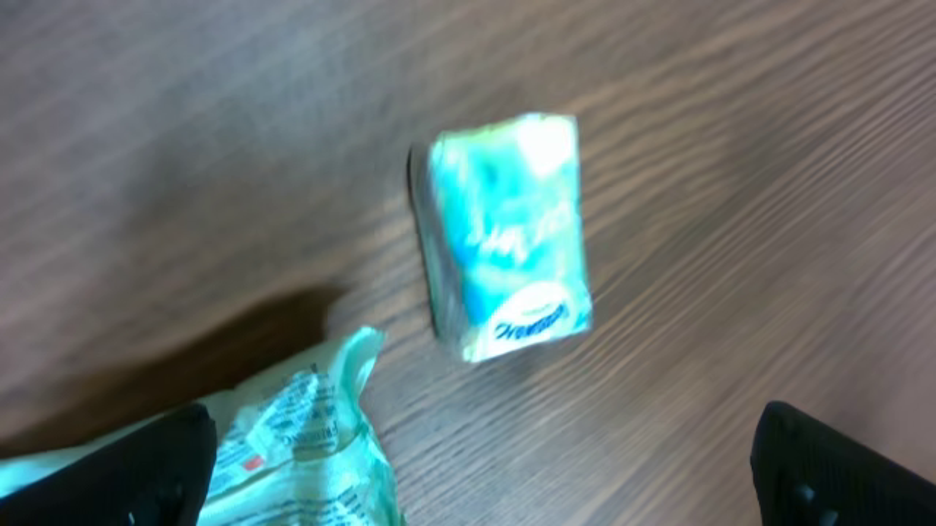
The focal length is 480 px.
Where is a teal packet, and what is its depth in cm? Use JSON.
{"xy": [495, 173], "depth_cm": 14.5}
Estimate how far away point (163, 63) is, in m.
0.135
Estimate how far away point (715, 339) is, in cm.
22.8
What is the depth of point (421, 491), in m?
0.185
